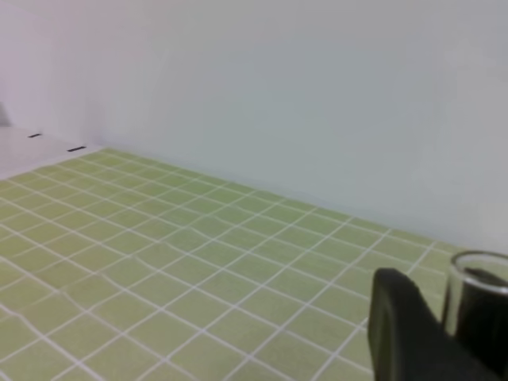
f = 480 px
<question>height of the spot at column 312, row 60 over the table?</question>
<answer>170mm.</answer>
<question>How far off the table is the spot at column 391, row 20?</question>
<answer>213mm.</answer>
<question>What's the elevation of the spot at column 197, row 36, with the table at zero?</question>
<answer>189mm.</answer>
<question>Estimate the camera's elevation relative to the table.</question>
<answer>240mm.</answer>
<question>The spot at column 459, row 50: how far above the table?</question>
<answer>189mm.</answer>
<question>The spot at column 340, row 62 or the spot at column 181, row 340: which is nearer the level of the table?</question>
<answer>The spot at column 181, row 340.</answer>
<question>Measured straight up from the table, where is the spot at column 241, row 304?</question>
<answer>0mm.</answer>
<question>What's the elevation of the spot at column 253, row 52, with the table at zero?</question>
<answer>174mm.</answer>
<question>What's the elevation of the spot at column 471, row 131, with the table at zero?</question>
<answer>116mm.</answer>
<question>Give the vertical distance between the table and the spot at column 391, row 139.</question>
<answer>95mm.</answer>
